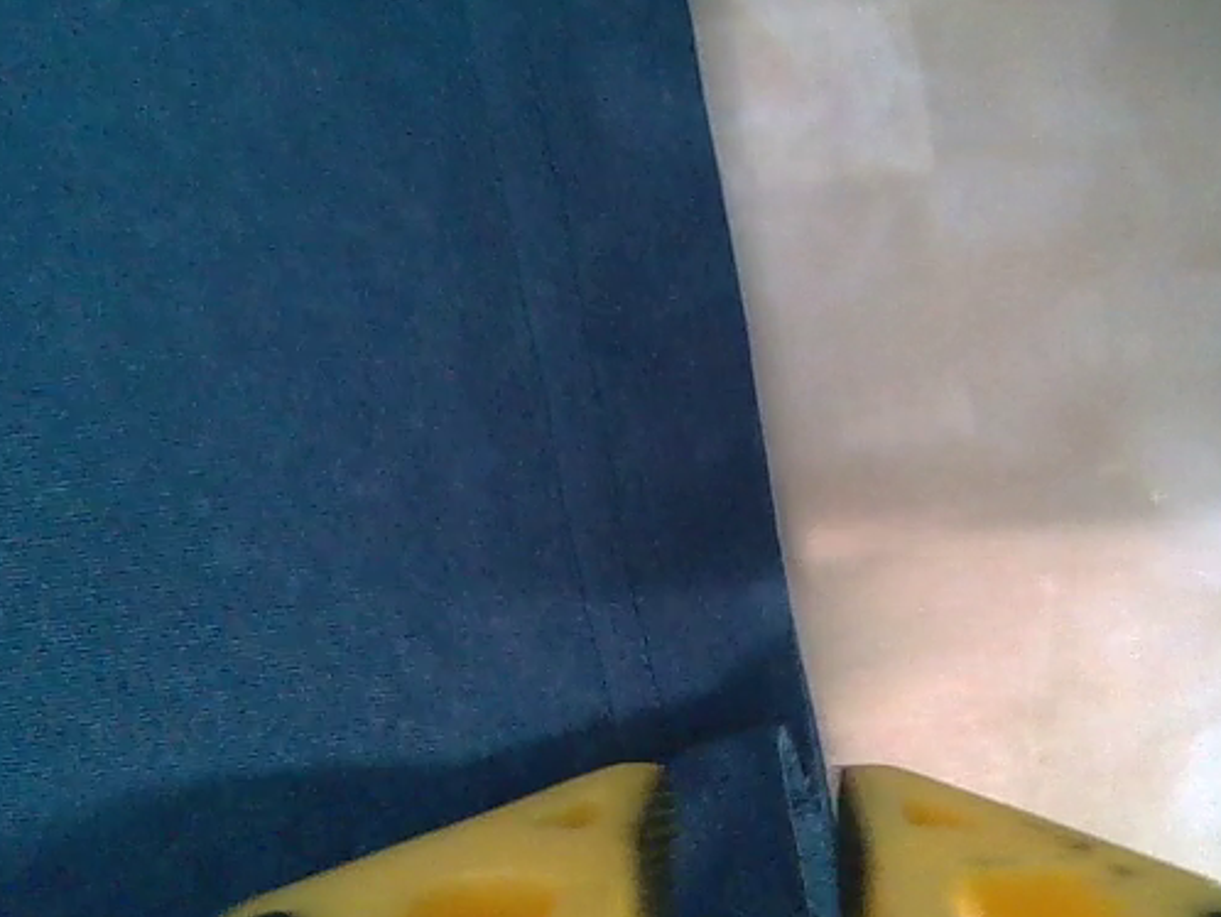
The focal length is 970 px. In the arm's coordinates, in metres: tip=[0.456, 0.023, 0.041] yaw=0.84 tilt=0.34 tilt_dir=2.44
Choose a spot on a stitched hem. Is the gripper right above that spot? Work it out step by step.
Stitched hem: pixel (702, 589)
Where the gripper would land: (755, 706)
Error right in the image ≈ -0.007 m
Error up in the image ≈ 0.015 m
Image right, in the arm's axes = (cos(yaw), sin(yaw)) = (cos(0.84), sin(0.84)) = (0.667, 0.745)
Image up, in the arm's axes = (-sin(yaw), cos(yaw)) = (-0.745, 0.667)
Move = error right × image right + error up × image up = -0.007 × (0.667, 0.745) + 0.015 × (-0.745, 0.667) = (-0.016, 0.005) m
New position = tip + move = (0.456, 0.023) + (-0.016, 0.005) = (0.440, 0.028) m
Length of the move = √((-0.016)² + 0.005²) = 0.017 m
Lined up (within 0.02 m)? 0.017 < 0.02, so yes
